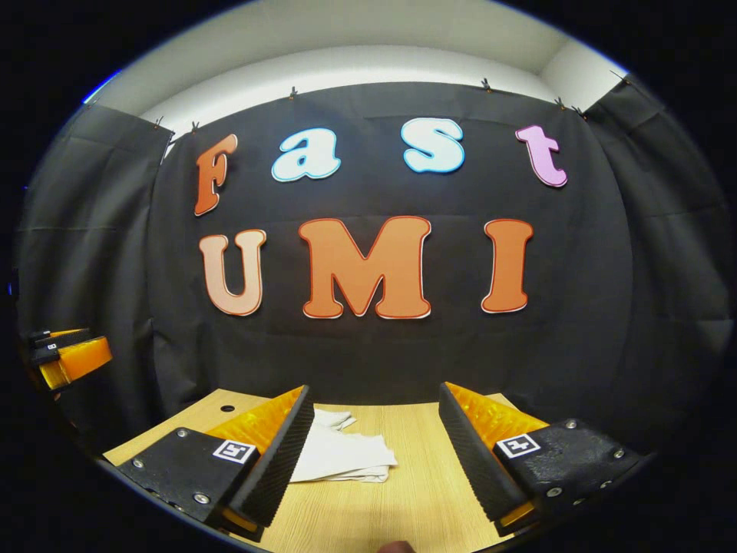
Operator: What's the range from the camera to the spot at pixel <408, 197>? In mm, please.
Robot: 629 millimetres.
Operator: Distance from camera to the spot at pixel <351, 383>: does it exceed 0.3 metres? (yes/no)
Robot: yes
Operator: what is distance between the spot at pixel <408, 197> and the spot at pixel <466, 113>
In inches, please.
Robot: It's about 17 inches.
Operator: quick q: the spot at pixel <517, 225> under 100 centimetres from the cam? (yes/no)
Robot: yes
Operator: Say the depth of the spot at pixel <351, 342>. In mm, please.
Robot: Roughly 673 millimetres from the viewpoint.
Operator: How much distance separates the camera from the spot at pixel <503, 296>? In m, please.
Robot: Around 0.63 metres.
